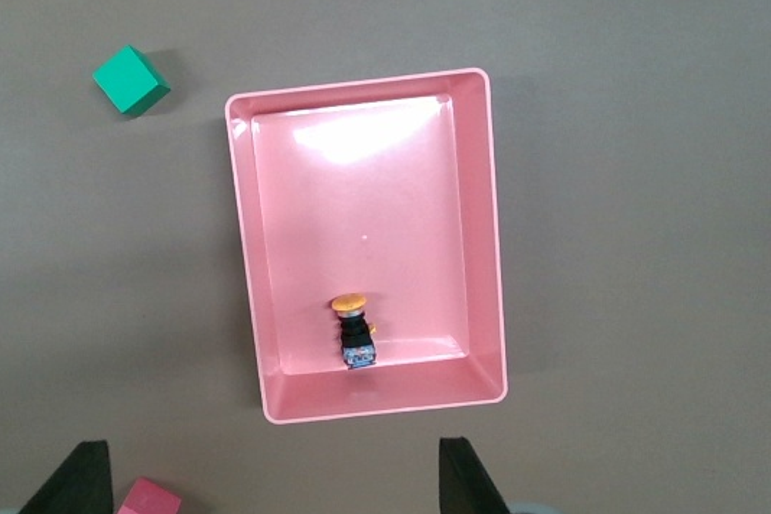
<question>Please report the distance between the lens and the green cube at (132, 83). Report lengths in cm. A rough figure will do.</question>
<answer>Maybe 56 cm.</answer>
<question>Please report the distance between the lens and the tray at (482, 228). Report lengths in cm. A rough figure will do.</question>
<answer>Maybe 56 cm.</answer>
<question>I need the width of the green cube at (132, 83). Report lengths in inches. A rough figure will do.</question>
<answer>Close to 2 in.</answer>
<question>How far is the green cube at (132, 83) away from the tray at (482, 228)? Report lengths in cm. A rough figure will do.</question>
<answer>roughly 38 cm</answer>
